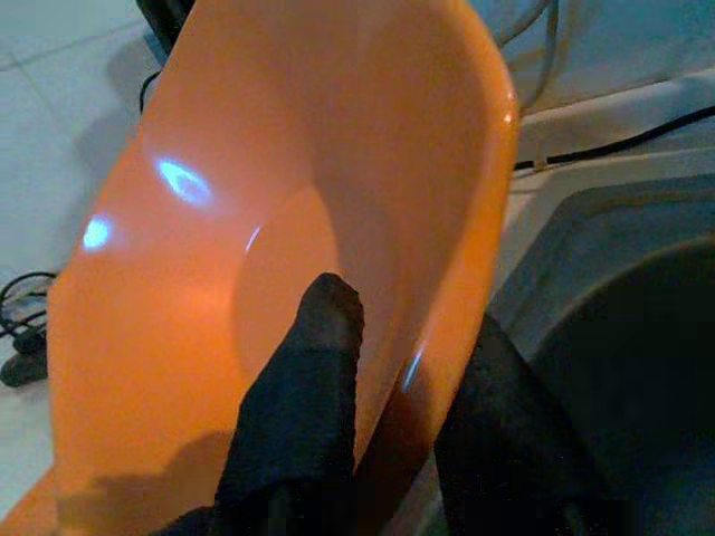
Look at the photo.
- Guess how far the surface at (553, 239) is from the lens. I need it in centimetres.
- The camera is 26.6 cm from the surface at (553, 239).
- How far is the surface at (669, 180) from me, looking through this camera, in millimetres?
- The camera is 259 mm from the surface at (669, 180).
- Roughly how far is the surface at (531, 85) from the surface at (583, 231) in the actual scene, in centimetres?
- 13.7 cm or so.
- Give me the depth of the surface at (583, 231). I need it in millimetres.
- I'd say 261 mm.
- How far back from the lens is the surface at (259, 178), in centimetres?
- 20.7 cm, roughly.
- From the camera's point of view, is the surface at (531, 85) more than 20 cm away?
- yes
